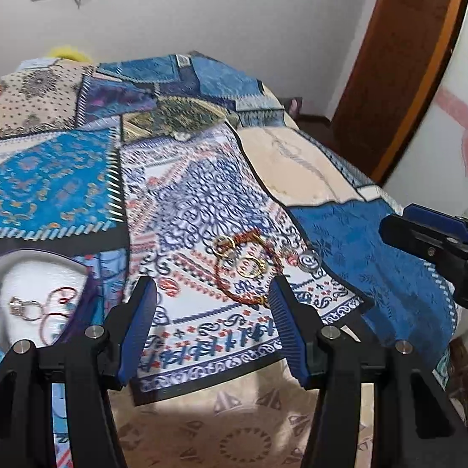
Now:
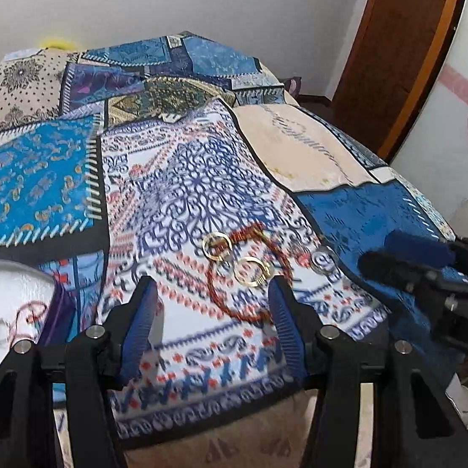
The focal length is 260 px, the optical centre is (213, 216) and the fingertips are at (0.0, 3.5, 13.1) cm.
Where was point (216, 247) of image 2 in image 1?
[222, 247]
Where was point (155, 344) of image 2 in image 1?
[173, 319]
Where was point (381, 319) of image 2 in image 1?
[354, 306]
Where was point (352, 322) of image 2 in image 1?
[330, 308]
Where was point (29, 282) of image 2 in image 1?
[60, 270]
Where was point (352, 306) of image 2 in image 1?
[330, 296]
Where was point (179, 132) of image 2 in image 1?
[191, 150]
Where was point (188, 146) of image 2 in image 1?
[199, 164]
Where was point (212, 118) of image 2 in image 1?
[220, 140]
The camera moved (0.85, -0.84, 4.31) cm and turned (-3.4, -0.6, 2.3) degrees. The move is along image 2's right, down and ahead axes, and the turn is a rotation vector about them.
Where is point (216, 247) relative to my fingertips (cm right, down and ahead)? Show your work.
In image 1: (222, 247)
Lens distortion: small
Corrected for the turn = (222, 247) rotated by (3.4, 0.6, -2.3) degrees = (226, 231)
Parallax in y = 231 - 247 = -16 px
Pixels from centre = 231 - 216 = 15 px
Depth = (focal length * move down - pixels from centre * move ahead) / parallax = (260 * (-0.84) - 15 * 4.31) / (-16) = (-218.4 - 64.65) / (-16) = -283.05 / (-16) = 17.7 cm
Right of the camera = (x - centre x) * depth / focal length = (216 - 213) * 17.7 / 260 = 0.2 cm
Down from the camera = (y - centre y) * depth / focal length = (247 - 216) * 17.7 / 260 = 2.1 cm
Offset = (right, down, depth) - fingertips = (0.2, 2.1, 17.7) - (0.0, 3.5, 13.1) = (0.2, -1.4, 4.6) cm
If I closed now, would that point be between the fingertips? no
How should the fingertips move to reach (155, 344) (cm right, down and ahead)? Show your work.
In image 1: (173, 319)
Lens distortion: too large to triangulate
Depth: about 12.5 cm
Right of the camera: about -3.1 cm
Down from the camera: about 6.8 cm
Offset = (right, down, depth) - fingertips = (-3.1, 6.8, 12.5) - (0.0, 3.5, 13.1) = (-3.1, 3.3, -0.6) cm
If I closed now, would that point be between the fingertips? no
